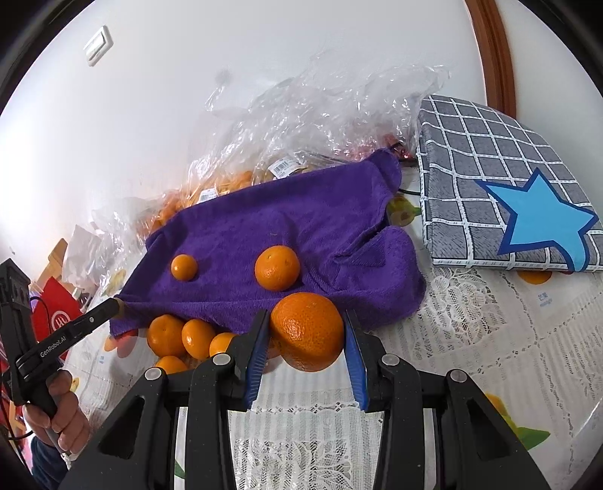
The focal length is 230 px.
farther from camera: the smaller orange near (x=198, y=332) or the large orange near (x=306, y=323)? the smaller orange
Before I do anything, I need to know how wide the large orange near (x=306, y=323) is. A rough figure will do. 0.03 m
Using depth, how far is the large orange near (x=306, y=323) from the smaller orange near (x=198, y=332)? A rough figure will do. 0.11 m
Could you estimate how far the larger orange near (x=164, y=336) is from the camera? A rough figure will do. 0.17 m
